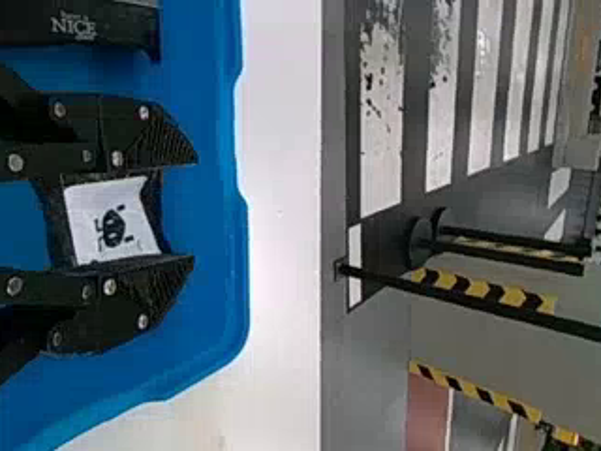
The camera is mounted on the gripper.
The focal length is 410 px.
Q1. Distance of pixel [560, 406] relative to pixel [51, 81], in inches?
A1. 102.1 in

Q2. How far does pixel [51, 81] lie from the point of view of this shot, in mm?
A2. 258 mm

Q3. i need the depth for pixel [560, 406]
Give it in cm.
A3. 206.8 cm

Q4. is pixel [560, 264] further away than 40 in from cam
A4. Yes

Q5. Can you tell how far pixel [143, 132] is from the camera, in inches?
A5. 9.5 in

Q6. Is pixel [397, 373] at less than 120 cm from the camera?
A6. No

